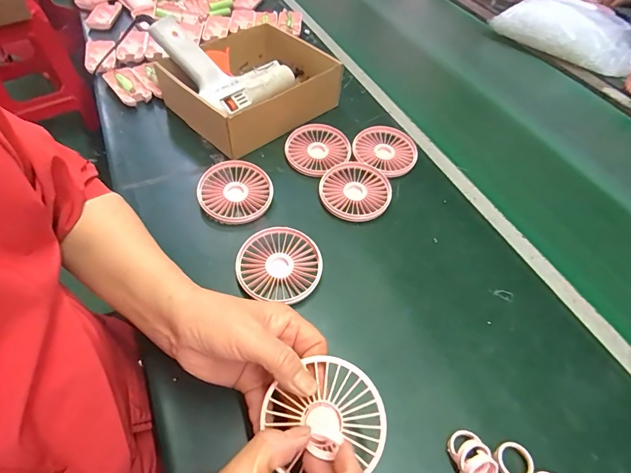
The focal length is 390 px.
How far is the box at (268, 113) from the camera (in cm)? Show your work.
Edges: (179, 118), (339, 61)
Physical size ≈ 25.3 cm
Size in the image = sqrt((339 - 179)^2 + (118 - 61)^2) = 170 px
Depth = focal length * physical size / size in the image = 390 * 25.3 / 170 = 58.0 cm
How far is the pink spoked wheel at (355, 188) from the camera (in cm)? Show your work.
Edges: (318, 191), (392, 191)
Physical size ≈ 9.2 cm
Size in the image = 392 - 318 = 74 px
Depth = focal length * physical size / size in the image = 390 * 9.2 / 74 = 48.5 cm
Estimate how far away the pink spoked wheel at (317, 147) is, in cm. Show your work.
Edges: (284, 150), (351, 150)
Physical size ≈ 9.1 cm
Size in the image = 351 - 284 = 67 px
Depth = focal length * physical size / size in the image = 390 * 9.1 / 67 = 53.0 cm
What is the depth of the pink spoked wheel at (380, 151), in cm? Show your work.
Edges: (357, 134), (414, 165)
Physical size ≈ 8.9 cm
Size in the image = sqrt((414 - 357)^2 + (165 - 134)^2) = 65 px
Depth = focal length * physical size / size in the image = 390 * 8.9 / 65 = 53.4 cm
